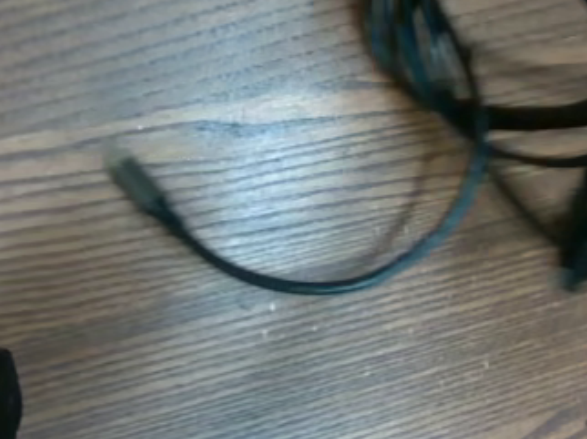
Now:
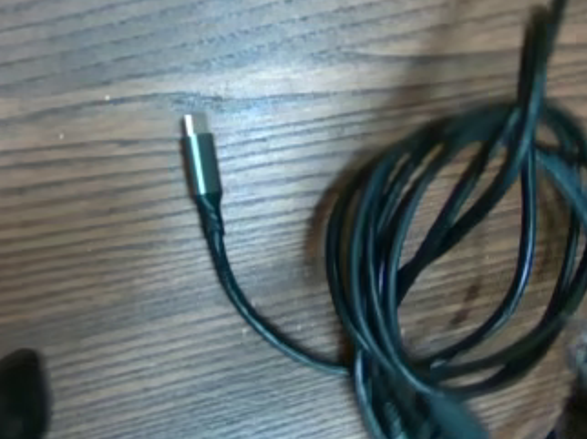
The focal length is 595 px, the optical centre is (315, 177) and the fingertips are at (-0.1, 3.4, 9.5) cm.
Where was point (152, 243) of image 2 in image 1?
[182, 253]
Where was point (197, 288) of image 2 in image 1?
[222, 293]
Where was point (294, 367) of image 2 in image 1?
[311, 365]
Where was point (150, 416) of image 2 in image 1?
[182, 410]
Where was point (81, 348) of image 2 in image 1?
[120, 349]
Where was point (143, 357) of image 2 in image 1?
[174, 357]
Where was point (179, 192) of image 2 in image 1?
[205, 207]
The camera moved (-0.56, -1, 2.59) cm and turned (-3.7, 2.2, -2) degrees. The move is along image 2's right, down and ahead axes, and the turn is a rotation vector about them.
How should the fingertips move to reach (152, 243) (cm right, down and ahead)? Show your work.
Match in image 1: (182, 253)
Lens distortion: small
Without the rotation = (182, 253) rotated by (3.7, -2.2, 2) degrees = (157, 210)
Disparity in y = 210 − 243 = -33 px
Pixels from centre = 210 − 177 = 33 px
Depth = (focal length × move down − pixels from centre × move ahead) / disparity = (595 × (-1) − 33 × 2.59) / (-33) = (-595 − 85.47) / (-33) = -680.47 / (-33) = 20.6 cm
Right of the camera = (x − centre x) × depth / focal length = (152 − 315) × 20.6 / 595 = -5.6 cm
Down from the camera = (y − centre y) × depth / focal length = (243 − 177) × 20.6 / 595 = 2.3 cm
From the fingertips = (right, down, depth) − fingertips = (-5.6, 2.3, 20.6) − (-0.1, 3.4, 9.5) = (-5.5, -1.1, 11.1) cm
Is that point where the fingertips would close? no
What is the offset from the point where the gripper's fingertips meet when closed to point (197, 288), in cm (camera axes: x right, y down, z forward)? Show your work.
Match in image 1: (222, 293)
Lens distortion: small
Without the rotation = (222, 293) rotated by (3.7, -2.2, 2) degrees = (196, 251)
Disparity in y = 251 − 288 = -37 px
Pixels from centre = 251 − 177 = 74 px
Depth = (focal length × move down − pixels from centre × move ahead) / disparity = (595 × (-1) − 74 × 2.59) / (-37) = (-595 − 191.66) / (-37) = -786.66 / (-37) = 21.3 cm
Right of the camera = (x − centre x) × depth / focal length = (197 − 315) × 21.3 / 595 = -4.2 cm
Down from the camera = (y − centre y) × depth / focal length = (288 − 177) × 21.3 / 595 = 4.0 cm
From the fingertips = (right, down, depth) − fingertips = (-4.2, 4.0, 21.3) − (-0.1, 3.4, 9.5) = (-4.1, 0.6, 11.8) cm
Is that point where the fingertips would close? no
